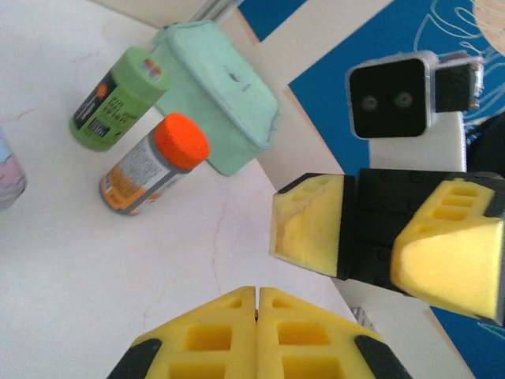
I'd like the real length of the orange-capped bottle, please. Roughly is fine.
12 cm.
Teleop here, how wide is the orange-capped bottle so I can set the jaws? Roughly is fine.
5 cm.
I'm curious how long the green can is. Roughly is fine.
11 cm.
